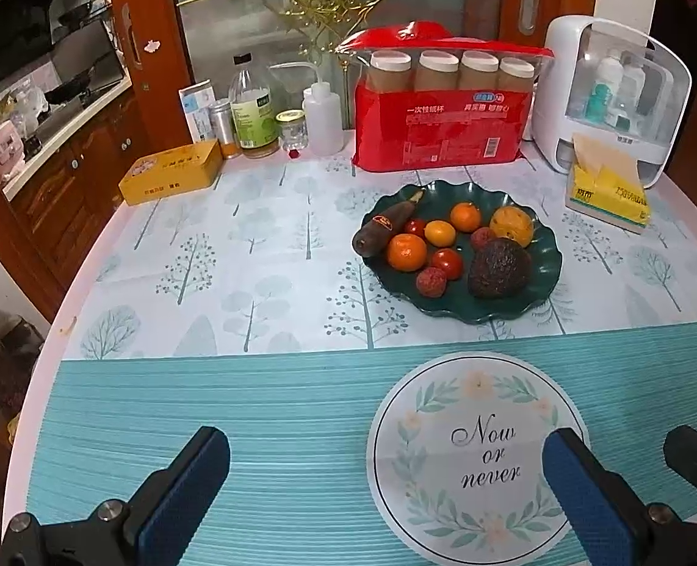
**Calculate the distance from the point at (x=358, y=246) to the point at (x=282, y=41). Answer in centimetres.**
Roughly 51.6 cm.

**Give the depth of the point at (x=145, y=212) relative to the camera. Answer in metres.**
Roughly 0.578 m.

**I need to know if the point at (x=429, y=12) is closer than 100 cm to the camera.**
Yes.

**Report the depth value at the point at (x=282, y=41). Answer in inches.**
Roughly 23.8 in.

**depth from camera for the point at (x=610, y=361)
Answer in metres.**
Roughly 0.320 m.

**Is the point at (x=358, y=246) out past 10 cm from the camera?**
Yes.

